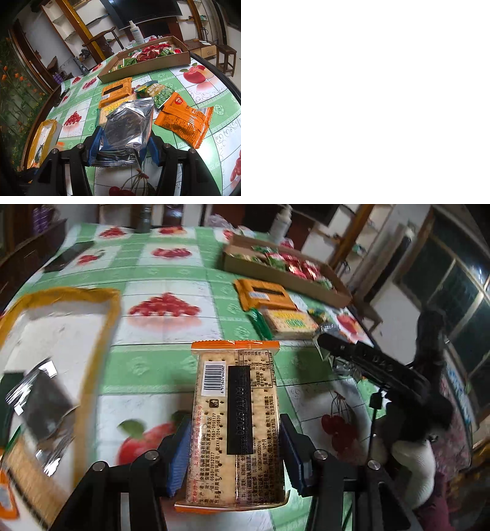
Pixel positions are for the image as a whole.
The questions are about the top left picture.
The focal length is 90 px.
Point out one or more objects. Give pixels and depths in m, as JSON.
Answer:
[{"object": "orange biscuit pack", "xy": [116, 90], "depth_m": 0.226}, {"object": "spray bottle", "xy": [136, 33], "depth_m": 0.353}, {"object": "cardboard tray", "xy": [144, 68], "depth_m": 0.238}, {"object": "silver foil pouch", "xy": [126, 128], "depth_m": 0.103}]

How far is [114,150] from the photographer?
8.9 centimetres

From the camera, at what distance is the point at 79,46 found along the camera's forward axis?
125.3cm

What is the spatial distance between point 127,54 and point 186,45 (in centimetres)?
151.3

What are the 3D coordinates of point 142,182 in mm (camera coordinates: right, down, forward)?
(26, 103, 88)

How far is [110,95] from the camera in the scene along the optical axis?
8.90 inches

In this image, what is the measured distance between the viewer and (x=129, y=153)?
8.7cm

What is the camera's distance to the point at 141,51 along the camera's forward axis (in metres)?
0.35

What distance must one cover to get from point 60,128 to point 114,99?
0.741 ft

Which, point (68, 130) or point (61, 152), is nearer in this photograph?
point (61, 152)

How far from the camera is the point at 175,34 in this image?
3.887ft

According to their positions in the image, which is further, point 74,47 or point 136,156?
point 74,47

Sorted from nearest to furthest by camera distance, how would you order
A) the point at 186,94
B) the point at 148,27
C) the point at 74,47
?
the point at 186,94 < the point at 148,27 < the point at 74,47

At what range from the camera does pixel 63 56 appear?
4.443 ft

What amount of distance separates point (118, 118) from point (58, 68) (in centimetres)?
205.5

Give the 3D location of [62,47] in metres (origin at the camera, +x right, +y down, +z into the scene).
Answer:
(-1.127, -1.055, 1.226)

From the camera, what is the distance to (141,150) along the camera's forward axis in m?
0.09

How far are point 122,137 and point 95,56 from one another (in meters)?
1.54
